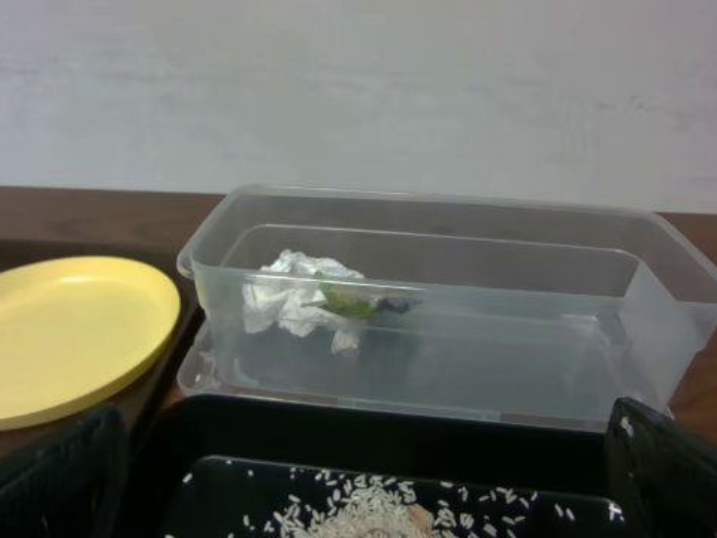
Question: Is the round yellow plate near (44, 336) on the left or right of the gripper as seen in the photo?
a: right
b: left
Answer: b

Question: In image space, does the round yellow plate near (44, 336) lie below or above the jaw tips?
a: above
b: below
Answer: a

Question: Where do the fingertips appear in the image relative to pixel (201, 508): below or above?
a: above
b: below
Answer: a

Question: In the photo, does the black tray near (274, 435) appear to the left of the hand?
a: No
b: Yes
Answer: b

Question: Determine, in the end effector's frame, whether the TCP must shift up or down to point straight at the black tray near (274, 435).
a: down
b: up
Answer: a

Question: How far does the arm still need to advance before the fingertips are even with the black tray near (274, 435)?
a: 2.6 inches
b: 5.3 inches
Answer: b

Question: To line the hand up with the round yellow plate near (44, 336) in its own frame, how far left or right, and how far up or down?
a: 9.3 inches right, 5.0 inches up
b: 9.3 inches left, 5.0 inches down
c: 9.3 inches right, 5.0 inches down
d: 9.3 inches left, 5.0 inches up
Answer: b

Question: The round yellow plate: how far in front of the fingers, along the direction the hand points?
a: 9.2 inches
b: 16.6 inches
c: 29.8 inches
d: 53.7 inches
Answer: a

